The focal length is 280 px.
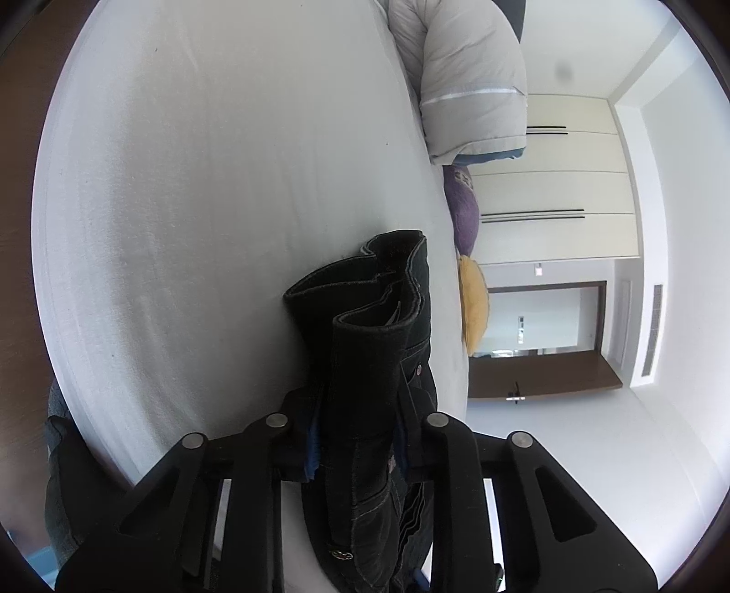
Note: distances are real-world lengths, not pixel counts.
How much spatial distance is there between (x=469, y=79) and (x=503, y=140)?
180 millimetres

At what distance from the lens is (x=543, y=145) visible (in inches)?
81.27

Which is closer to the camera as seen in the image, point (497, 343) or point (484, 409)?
point (484, 409)

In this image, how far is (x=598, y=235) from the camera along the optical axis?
2.071m

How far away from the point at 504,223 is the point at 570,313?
181.4 centimetres

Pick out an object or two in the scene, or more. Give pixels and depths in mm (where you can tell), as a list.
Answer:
- rolled grey duvet (470, 82): 521 mm
- black pants (379, 347)
- bed (205, 205)

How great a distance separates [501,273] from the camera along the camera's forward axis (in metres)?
2.995

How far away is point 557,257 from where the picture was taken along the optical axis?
2.322m

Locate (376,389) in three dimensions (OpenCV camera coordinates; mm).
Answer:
(6, 28, 86)

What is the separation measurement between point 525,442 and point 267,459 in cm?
6.8

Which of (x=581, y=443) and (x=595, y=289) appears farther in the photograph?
(x=595, y=289)

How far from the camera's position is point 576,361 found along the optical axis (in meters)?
2.820

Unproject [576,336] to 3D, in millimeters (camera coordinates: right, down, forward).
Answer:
(3017, 543, 3083)

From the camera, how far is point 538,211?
2.288 metres

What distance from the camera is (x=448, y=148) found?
26.51 inches

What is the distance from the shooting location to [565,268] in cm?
249.9

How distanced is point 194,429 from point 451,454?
0.085 metres

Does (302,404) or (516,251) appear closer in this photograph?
(302,404)
